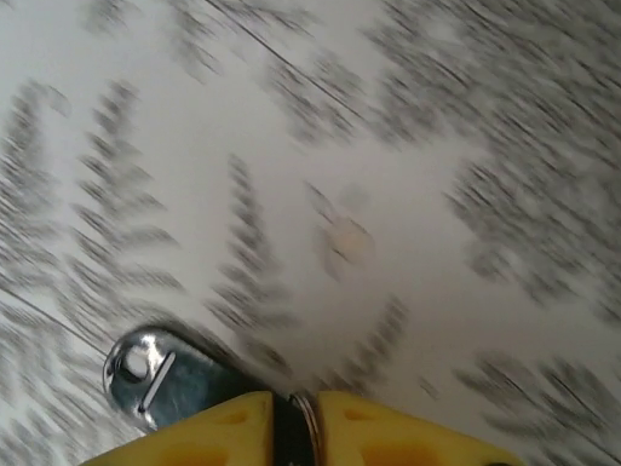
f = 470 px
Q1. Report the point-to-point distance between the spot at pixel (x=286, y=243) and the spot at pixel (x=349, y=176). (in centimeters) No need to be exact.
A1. 2

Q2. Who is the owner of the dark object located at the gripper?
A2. The photograph does not reveal who owns it.

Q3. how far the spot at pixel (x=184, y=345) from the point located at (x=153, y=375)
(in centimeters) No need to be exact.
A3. 1

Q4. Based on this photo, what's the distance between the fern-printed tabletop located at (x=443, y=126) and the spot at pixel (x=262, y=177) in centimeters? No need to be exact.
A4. 4

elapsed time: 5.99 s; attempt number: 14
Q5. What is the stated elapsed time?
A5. 5.99 s

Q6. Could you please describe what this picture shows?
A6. The picture is a blurry close-up of yellow gripper fingers at a dark, glossy object with a rounded end and a hole, above a pale surface printed with grey fern-like leaves.

